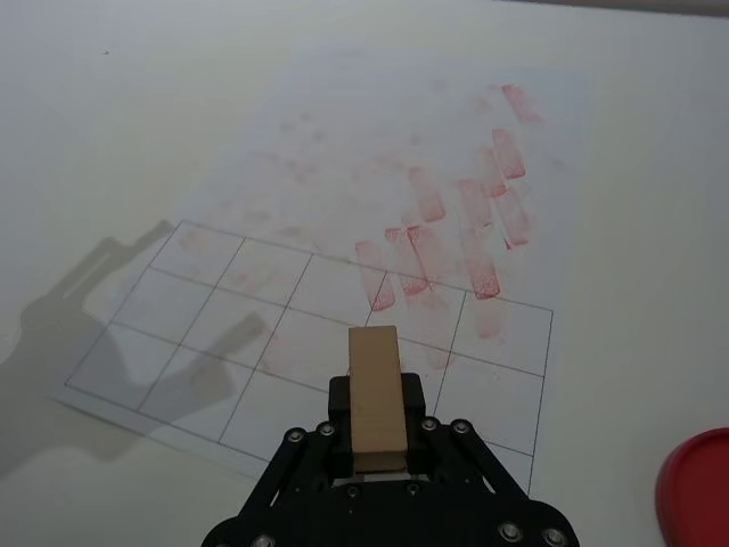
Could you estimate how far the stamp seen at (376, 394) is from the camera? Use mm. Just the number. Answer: 158
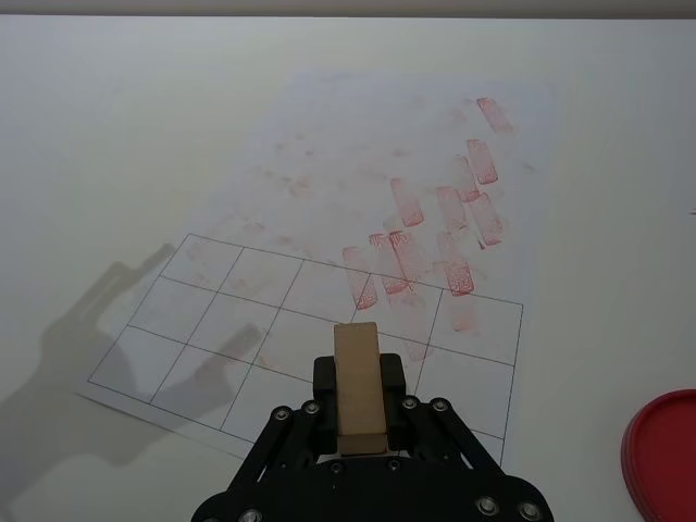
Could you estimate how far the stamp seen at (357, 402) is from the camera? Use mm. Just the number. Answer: 155
